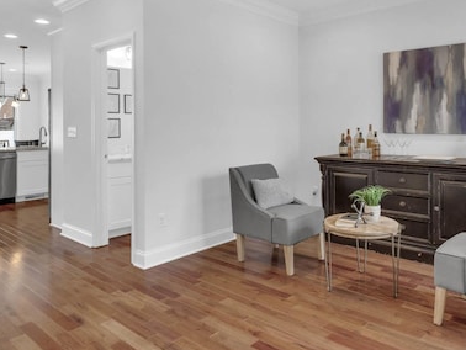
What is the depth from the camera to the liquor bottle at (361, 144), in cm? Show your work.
Edge pixels: (360, 128), (358, 157)
Actual size parallel to the image plane ≈ 34.4 cm
Size in the image = √((360 − 358)² + (157 − 128)²) = 29 px
Focal length ≈ 400 px
Depth = focal length × actual size / size in the image = 400 × 34.4 / 29 = 474.5 cm
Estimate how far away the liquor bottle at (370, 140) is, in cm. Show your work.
Edge pixels: (369, 123), (370, 154)
Actual size parallel to the image plane ≈ 35.4 cm
Size in the image = √((370 − 369)² + (154 − 123)²) = 31 px
Depth = focal length × actual size / size in the image = 400 × 35.4 / 31 = 456.8 cm
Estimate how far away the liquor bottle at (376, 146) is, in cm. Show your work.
Edge pixels: (375, 130), (376, 159)
Actual size parallel to the image plane ≈ 32.8 cm
Size in the image = √((376 − 375)² + (159 − 130)²) = 29 px
Depth = focal length × actual size / size in the image = 400 × 32.8 / 29 = 452.4 cm
